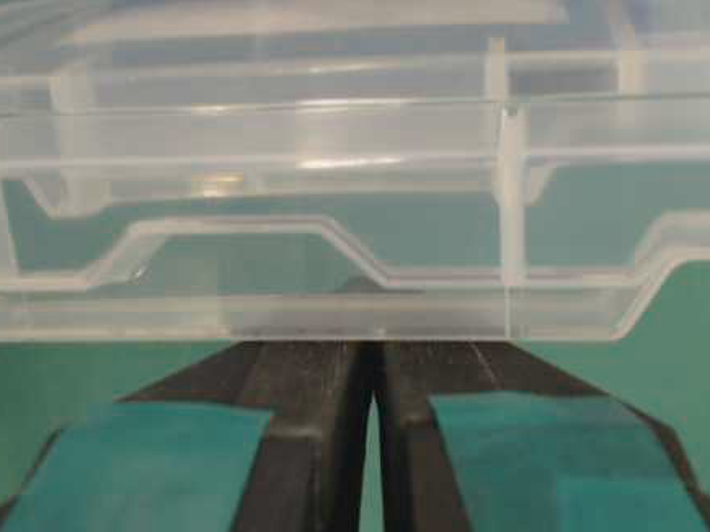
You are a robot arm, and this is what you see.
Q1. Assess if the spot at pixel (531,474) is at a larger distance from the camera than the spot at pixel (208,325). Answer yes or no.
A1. no

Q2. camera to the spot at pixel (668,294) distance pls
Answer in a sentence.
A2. The camera is 33.0 centimeters from the spot at pixel (668,294).

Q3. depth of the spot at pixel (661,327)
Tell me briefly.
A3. Around 33.4 centimeters.

